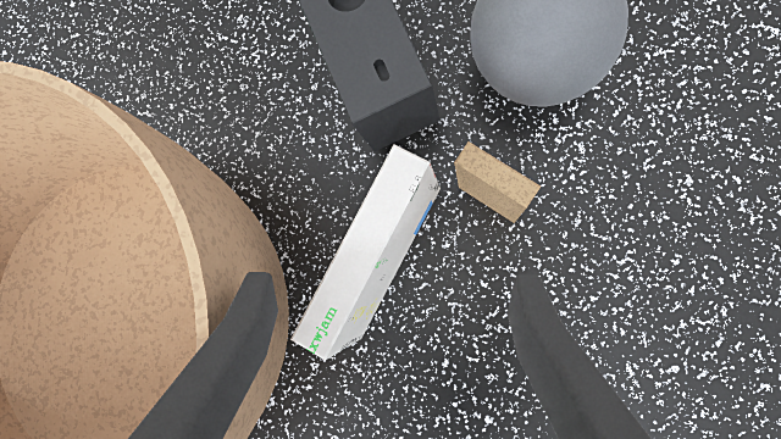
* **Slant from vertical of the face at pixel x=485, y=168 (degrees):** 89
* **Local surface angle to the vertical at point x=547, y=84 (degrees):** 24
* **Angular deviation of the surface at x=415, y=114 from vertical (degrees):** 0
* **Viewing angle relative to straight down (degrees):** 11
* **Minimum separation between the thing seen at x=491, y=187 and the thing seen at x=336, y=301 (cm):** 0.8
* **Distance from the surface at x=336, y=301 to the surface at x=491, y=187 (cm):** 6.4
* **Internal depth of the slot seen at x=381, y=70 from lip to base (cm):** 0.5
